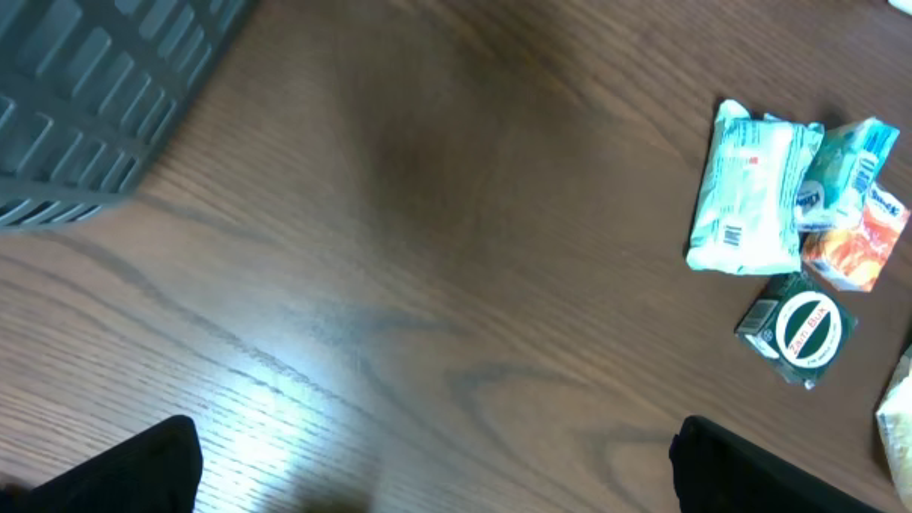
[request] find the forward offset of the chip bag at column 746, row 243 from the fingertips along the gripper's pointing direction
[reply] 24.8 centimetres.
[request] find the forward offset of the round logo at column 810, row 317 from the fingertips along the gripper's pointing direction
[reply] 23.6 centimetres.
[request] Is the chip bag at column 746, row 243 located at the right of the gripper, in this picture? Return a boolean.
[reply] True
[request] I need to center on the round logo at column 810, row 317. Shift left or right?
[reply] Right.
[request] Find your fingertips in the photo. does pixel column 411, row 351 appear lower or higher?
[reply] Higher.
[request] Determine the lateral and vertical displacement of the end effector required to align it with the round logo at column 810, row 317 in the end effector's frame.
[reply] 27.7 centimetres right; 11.4 centimetres down.
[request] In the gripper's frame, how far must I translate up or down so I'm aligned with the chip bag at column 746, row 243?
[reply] 6.1 centimetres down.
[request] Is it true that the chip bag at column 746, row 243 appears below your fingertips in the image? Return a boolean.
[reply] False.
